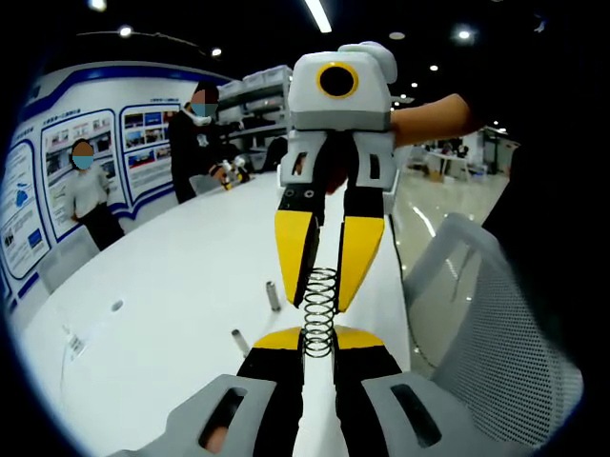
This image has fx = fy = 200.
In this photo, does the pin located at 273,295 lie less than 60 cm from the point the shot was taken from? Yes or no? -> yes
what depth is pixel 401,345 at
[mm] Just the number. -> 232
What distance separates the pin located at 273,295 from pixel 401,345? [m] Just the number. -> 0.208
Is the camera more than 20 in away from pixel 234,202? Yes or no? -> yes
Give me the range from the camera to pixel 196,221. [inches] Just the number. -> 29.7
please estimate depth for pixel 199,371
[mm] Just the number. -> 202
